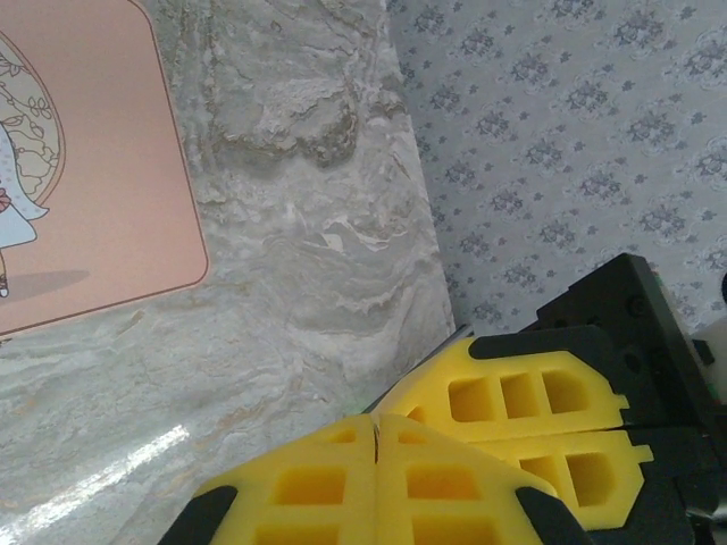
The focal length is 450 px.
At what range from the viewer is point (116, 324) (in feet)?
1.06

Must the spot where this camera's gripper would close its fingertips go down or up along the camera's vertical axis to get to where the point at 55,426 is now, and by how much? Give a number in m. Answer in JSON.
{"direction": "down", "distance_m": 0.065}

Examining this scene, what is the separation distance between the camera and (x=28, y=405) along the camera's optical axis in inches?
10.98

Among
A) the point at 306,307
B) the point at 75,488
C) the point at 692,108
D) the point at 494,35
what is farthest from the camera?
the point at 494,35

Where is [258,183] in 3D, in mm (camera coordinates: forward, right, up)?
(433, -107, 87)

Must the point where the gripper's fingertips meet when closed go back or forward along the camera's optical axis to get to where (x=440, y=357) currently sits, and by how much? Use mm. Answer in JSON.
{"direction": "forward", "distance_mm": 19}

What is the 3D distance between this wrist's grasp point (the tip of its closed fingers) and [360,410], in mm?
451

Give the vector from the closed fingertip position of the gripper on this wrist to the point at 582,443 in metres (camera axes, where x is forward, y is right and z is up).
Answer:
(0.009, 0.048, -0.004)

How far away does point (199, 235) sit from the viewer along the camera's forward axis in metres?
0.29

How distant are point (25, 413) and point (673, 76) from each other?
0.70 meters

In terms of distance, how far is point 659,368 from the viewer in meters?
0.12

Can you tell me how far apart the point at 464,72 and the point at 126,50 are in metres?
0.52

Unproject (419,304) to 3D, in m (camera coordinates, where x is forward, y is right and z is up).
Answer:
(0.640, 0.073, -0.045)

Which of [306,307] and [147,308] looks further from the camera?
[306,307]

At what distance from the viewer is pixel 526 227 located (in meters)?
0.67

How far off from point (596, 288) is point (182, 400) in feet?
1.07

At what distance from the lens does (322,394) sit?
1.569 ft

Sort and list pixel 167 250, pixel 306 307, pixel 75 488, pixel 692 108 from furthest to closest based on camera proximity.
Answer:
pixel 692 108 → pixel 306 307 → pixel 75 488 → pixel 167 250

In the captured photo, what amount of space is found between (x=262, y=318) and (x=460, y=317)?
1.433ft

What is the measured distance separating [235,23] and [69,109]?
0.25m

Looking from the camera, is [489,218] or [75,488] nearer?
[75,488]

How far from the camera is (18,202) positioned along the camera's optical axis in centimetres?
21.3

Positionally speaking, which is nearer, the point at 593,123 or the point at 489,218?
the point at 593,123

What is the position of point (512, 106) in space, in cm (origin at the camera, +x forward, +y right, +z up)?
(63.1, 20.5, 23.8)

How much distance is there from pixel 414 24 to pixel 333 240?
399 millimetres

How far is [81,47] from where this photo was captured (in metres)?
0.24

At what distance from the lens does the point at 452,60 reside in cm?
66.1
